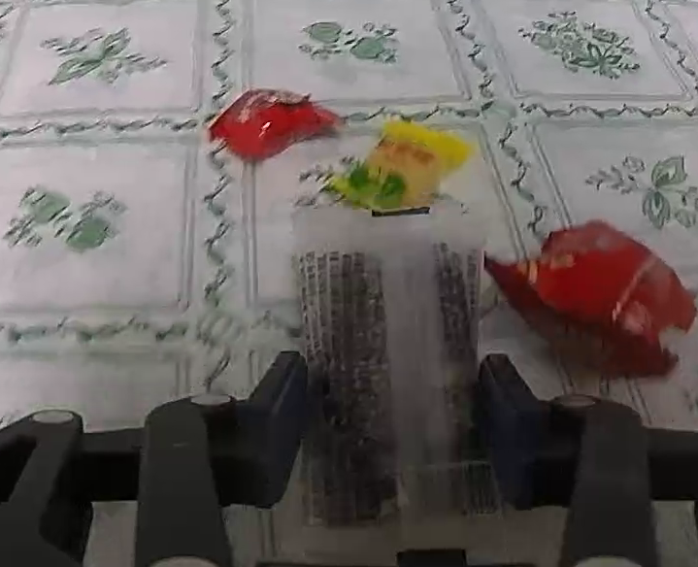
1. what is distance between the spot at (256, 149) and the spot at (444, 424)
In cm, please. Format: JSON
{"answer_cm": 12.4}
2. need distance the spot at (128, 84) to the spot at (696, 199)
In cm, please. Format: JSON
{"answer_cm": 21.2}
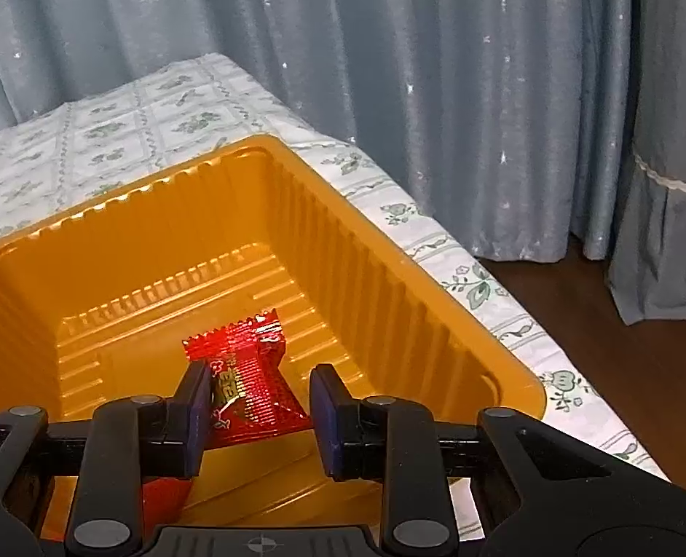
3. what is distance between the spot at (397, 28) and the spot at (603, 70)
In cm, please. Format: JSON
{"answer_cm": 55.0}
4. need distance the spot at (93, 27) to the spot at (254, 46)
In cm, please. Format: JSON
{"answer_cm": 27.2}
